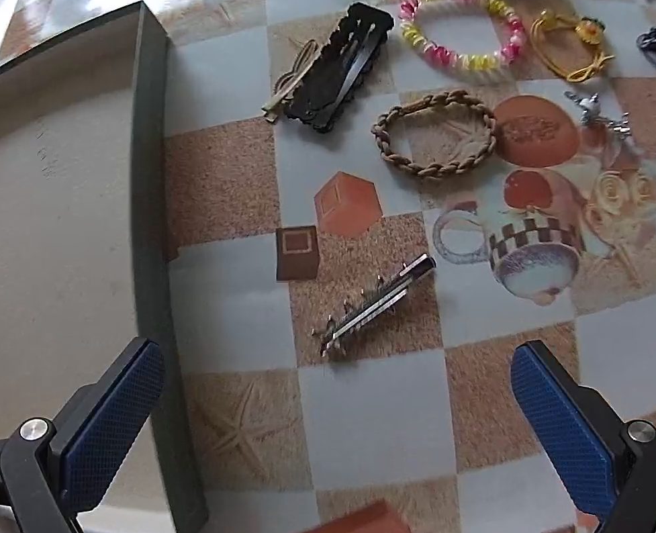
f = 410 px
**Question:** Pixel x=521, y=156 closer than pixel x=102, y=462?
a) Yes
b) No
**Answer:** b

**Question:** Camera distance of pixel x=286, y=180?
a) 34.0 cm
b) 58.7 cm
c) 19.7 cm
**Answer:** c

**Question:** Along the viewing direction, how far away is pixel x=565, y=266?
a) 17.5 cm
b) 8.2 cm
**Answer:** a

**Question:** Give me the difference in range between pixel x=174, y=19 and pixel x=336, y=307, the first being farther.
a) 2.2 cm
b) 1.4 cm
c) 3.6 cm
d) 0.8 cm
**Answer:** c

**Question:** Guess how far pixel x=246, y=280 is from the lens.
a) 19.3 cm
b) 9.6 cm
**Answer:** a

